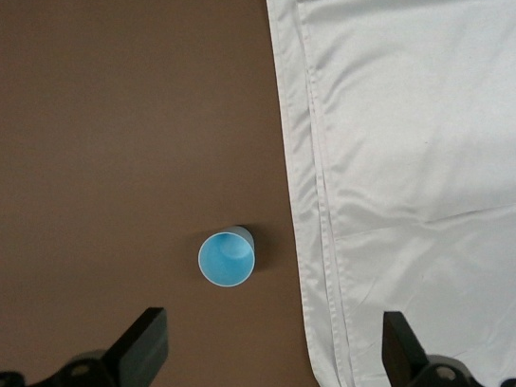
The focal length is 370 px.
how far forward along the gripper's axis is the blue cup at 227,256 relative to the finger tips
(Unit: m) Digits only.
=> 0.408
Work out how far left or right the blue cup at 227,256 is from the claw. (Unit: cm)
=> left by 10.3
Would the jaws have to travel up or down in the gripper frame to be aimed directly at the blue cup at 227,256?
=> down
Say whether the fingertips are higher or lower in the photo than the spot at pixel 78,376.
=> higher
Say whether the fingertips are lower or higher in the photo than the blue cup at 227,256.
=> lower
